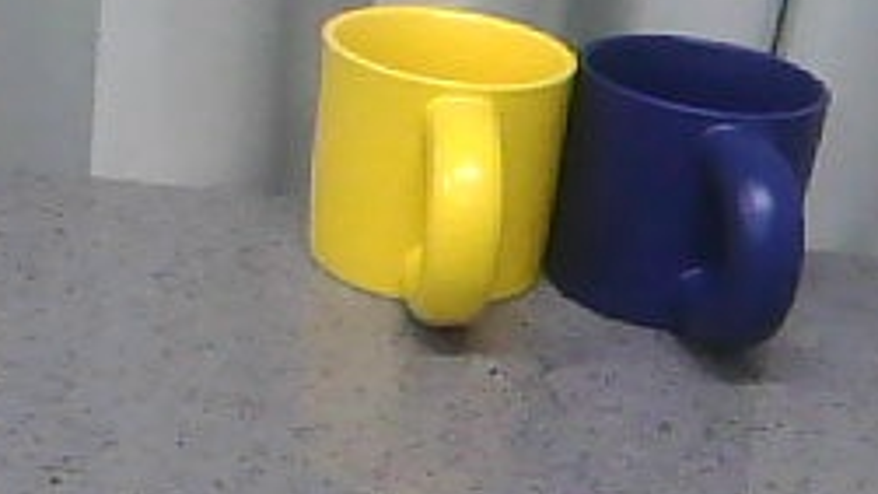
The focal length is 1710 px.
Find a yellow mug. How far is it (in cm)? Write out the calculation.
Pixel: (442, 96)
Edge pixels: (318, 145), (555, 186)
Size in pixels = sqrt((555 - 318)^2 + (186 - 145)^2) = 241 px
True size ≈ 8.4 cm
Depth = focal length * true size / size in pixels = 1710 * 8.4 / 241 = 59.6 cm
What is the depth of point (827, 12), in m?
0.637
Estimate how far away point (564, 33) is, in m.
0.656
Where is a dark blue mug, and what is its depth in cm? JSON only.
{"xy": [690, 138], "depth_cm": 56.4}
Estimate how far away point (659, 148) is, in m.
0.572
